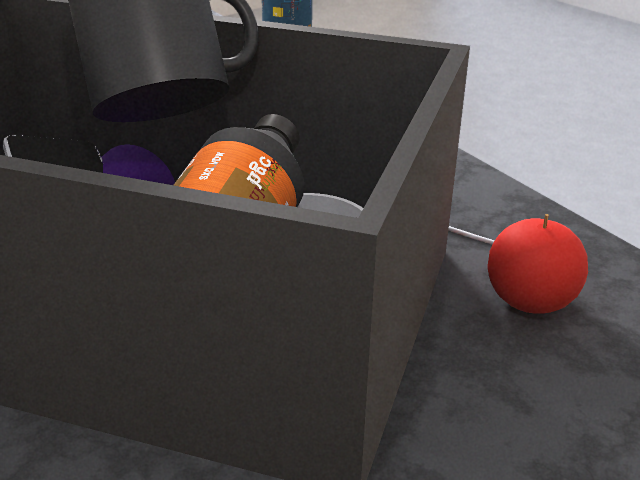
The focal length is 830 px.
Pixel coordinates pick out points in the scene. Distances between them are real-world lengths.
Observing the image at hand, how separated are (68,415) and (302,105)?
0.277 meters

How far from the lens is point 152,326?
433mm

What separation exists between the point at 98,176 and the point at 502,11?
12.376ft

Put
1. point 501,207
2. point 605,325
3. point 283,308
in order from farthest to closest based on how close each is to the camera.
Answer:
point 501,207 > point 605,325 > point 283,308

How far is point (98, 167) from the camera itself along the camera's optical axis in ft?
2.022

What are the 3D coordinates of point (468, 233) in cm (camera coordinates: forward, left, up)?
(68.0, -12.2, 0.5)

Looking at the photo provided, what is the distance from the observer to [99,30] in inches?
20.42

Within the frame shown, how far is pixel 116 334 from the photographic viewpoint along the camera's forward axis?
44.5 cm

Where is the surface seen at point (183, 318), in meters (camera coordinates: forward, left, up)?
(0.423, 0.070, -0.040)

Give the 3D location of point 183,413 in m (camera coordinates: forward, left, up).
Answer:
(0.461, 0.076, -0.096)

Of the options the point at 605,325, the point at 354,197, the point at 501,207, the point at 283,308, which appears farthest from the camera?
the point at 501,207

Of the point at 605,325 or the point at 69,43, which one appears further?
the point at 69,43

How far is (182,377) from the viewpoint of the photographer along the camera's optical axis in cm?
44.6

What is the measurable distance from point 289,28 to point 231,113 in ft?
0.282

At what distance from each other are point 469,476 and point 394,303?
0.111m

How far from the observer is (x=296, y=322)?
401 millimetres

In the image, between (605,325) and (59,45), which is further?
(59,45)

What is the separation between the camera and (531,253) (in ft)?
1.841

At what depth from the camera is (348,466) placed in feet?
1.450

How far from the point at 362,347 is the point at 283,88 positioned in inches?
11.04

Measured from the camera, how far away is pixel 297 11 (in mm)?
851

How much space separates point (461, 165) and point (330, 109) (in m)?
0.218

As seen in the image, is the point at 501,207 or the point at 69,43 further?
the point at 501,207
